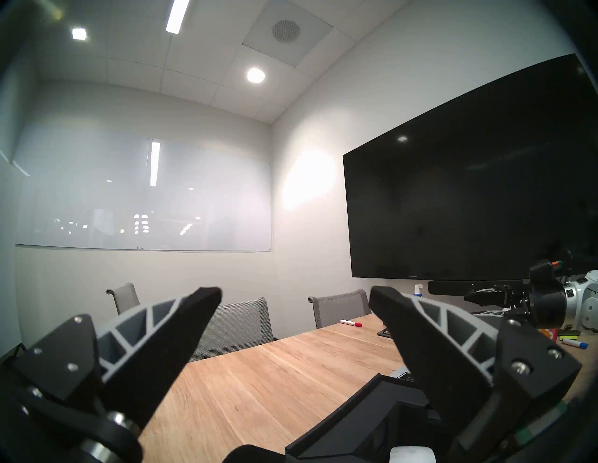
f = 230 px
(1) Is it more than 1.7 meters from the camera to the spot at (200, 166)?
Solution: Yes.
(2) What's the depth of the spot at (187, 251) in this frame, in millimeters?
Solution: ~2357 millimeters.
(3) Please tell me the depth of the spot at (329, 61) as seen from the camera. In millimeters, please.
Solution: ~2100 millimeters.
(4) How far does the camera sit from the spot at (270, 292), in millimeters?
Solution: ~2815 millimeters.
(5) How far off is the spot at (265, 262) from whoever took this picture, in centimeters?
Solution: ~284.6 centimeters.
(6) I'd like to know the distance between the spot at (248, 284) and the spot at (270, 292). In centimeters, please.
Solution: ~30.1 centimeters.
